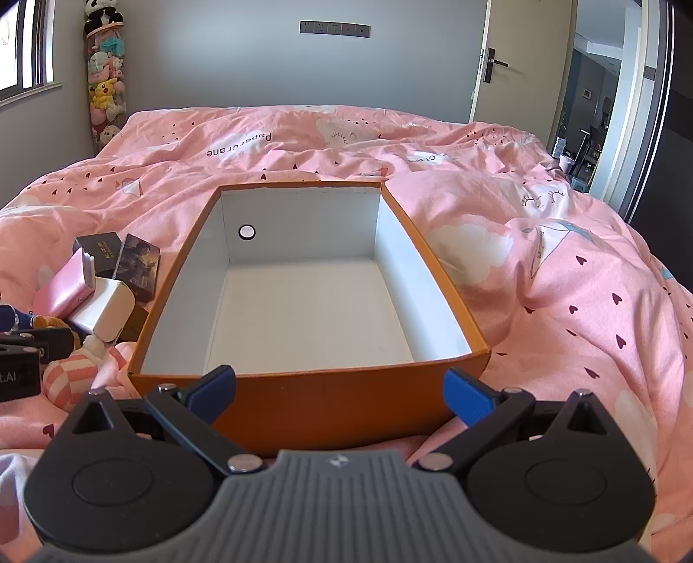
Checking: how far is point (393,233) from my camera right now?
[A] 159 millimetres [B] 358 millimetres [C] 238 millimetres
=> B
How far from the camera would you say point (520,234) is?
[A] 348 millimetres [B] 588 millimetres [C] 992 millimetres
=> A
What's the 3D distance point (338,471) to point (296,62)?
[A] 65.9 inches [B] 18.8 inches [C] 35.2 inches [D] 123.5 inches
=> A
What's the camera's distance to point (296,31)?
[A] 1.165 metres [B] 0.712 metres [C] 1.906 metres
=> A
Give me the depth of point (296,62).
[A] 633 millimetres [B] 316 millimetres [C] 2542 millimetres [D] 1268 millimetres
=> D
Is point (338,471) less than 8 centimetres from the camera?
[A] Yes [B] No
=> A
